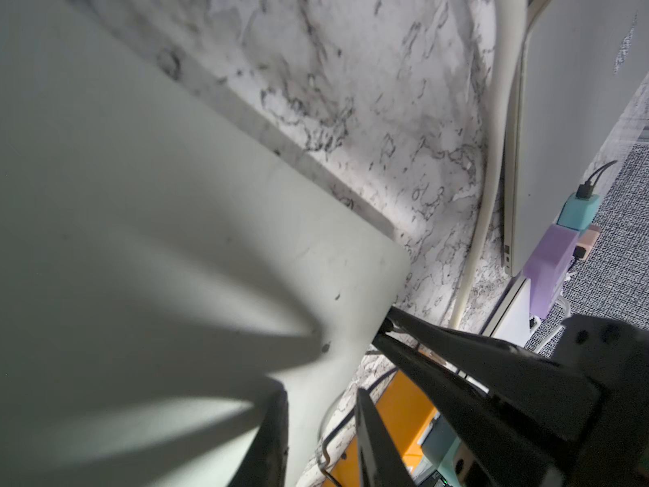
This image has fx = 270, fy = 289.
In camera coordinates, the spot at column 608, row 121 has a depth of 0.27m.
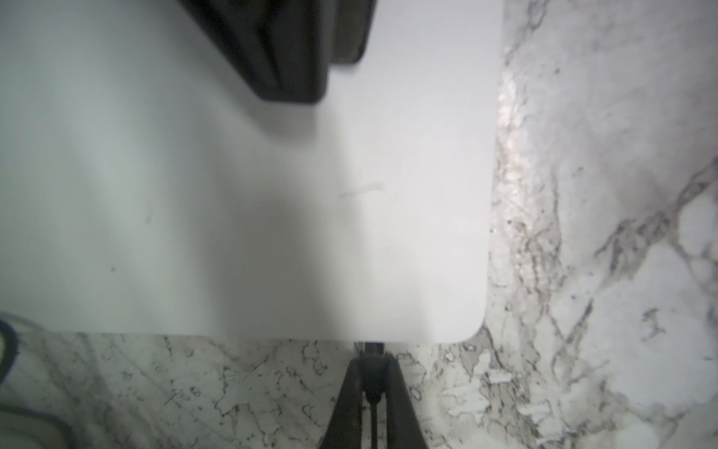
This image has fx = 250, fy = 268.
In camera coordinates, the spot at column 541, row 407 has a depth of 0.09m.
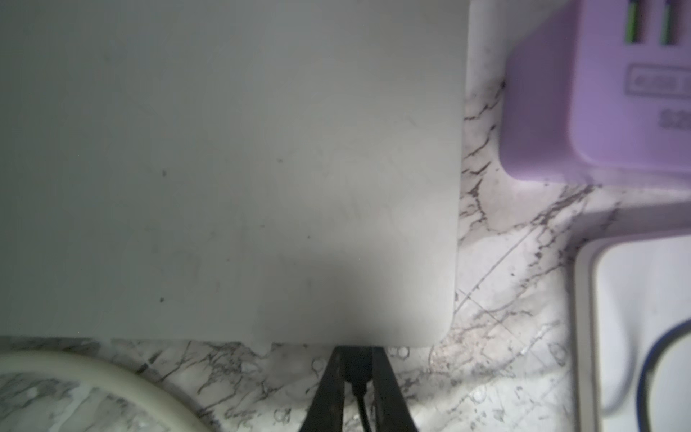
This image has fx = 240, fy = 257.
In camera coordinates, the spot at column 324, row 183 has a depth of 0.08m.
